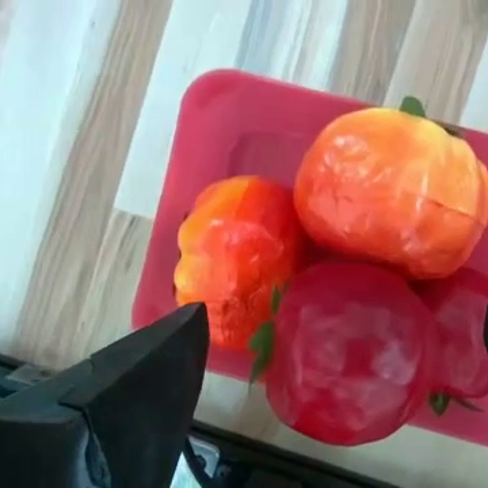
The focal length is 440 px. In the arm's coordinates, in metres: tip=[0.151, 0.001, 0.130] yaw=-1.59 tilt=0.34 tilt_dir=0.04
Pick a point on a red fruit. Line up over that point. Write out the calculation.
Red fruit: pixel (349, 372)
Where the gripper would land: (341, 308)
Gap right in the picture ≈ 0.002 m
Gap up in the picture ≈ -0.018 m
Picture right, in the arm's axes = (cos(yaw), sin(yaw)) = (cos(-1.59), sin(-1.59)) = (-0.019, -1.000)
Picture up, in the arm's axes = (-sin(yaw), cos(yaw)) = (1.000, -0.019)
Move = gap right · picture right + gap up · picture up = 0.002 · (-0.019, -1.000) + (-0.018) · (1.000, -0.019) = (-0.018, -0.002) m
Goal = tip + move = (0.151, 0.001) + (-0.018, -0.002) = (0.133, -0.001) m
Distance to move = √((-0.018)² + (-0.002)²) = 0.018 m
Lined up already (within 0.02 m)? 0.018 < 0.02, so yes
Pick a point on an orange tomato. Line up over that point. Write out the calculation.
Orange tomato: pixel (393, 180)
Where the gripper would land: (341, 308)
Gap right in the picture ≈ 0.020 m
Gap up in the picture ≈ 0.043 m
Picture right, in the arm's axes = (cos(yaw), sin(yaw)) = (cos(-1.59), sin(-1.59)) = (-0.019, -1.000)
Picture up, in the arm's axes = (-sin(yaw), cos(yaw)) = (1.000, -0.019)
Move = gap right · picture right + gap up · picture up = 0.020 · (-0.019, -1.000) + 0.043 · (1.000, -0.019) = (0.043, -0.021) m
Goal = tip + move = (0.151, 0.001) + (0.043, -0.021) = (0.194, -0.020) m
Distance to move = √(0.043² + (-0.021)²) = 0.048 m
Lined up already (within 0.02 m)? 0.048 ≥ 0.02, so no
